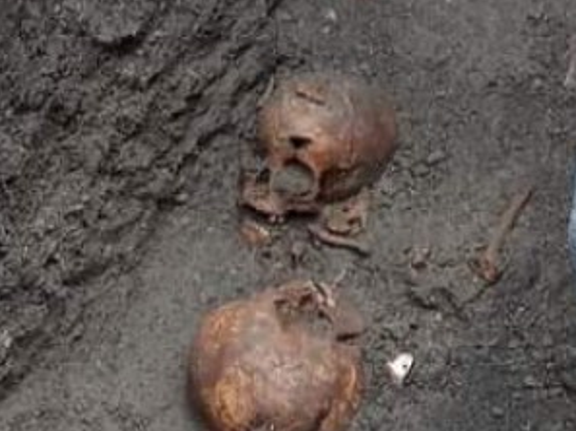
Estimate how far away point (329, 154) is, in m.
2.768
